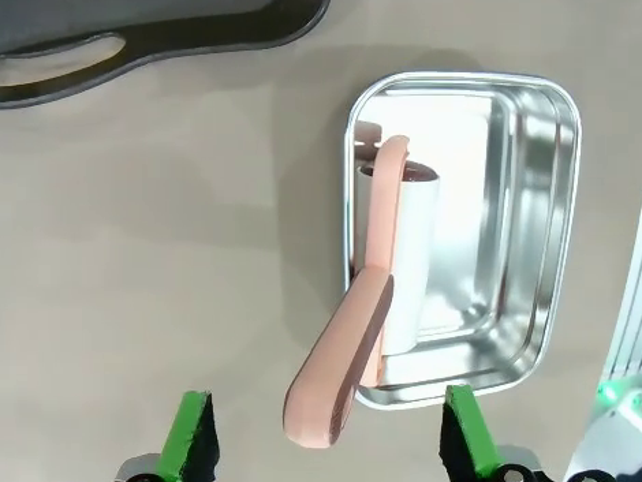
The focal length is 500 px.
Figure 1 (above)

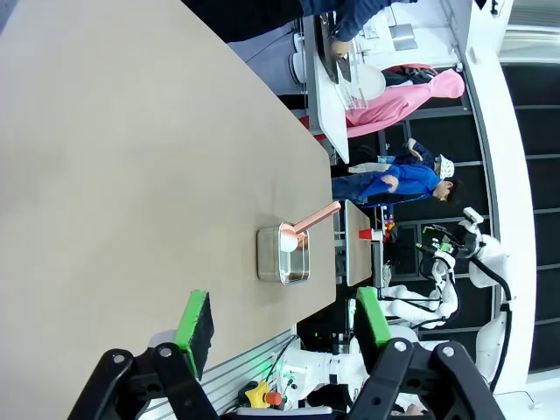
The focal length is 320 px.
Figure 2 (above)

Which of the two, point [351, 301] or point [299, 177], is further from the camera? point [351, 301]
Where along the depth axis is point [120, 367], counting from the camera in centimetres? 9.2 cm
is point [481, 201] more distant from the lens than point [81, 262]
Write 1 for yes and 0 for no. 1
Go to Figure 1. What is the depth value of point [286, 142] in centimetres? 26.9 cm
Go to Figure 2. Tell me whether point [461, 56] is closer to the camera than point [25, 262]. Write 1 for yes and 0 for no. 0
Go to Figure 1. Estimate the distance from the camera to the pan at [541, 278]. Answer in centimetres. 27.7 cm
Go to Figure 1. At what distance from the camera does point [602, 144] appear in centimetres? 30.1 cm
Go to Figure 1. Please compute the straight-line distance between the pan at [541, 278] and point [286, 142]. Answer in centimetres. 17.0 cm
